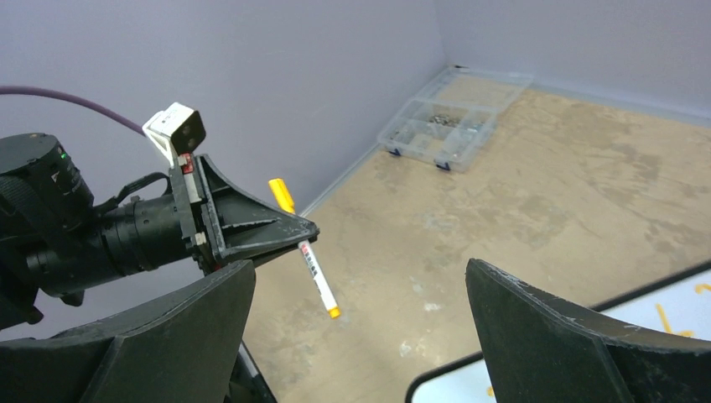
camera-nearest of the point at (84, 152) and the point at (2, 145) = The point at (2, 145)
sensor-to-point at (46, 229) distance = 9.7 inches
deeper object, the point at (388, 111) vs the point at (422, 280) = The point at (388, 111)
camera depth of the point at (366, 313) = 21.7 inches
